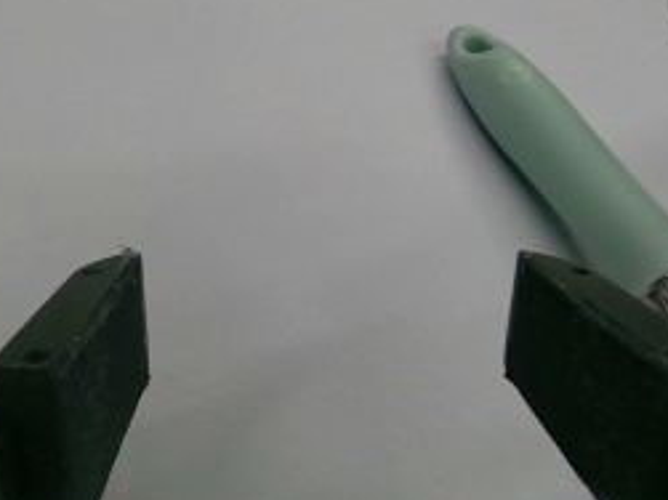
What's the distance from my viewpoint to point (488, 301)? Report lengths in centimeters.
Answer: 17.3 cm.
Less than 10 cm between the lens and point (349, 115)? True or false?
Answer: False.
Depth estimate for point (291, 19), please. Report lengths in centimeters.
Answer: 23.8 cm.
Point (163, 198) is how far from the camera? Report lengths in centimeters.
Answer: 17.1 cm.
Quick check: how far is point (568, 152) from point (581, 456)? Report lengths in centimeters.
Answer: 12.0 cm.
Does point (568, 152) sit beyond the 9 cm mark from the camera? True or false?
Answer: True.
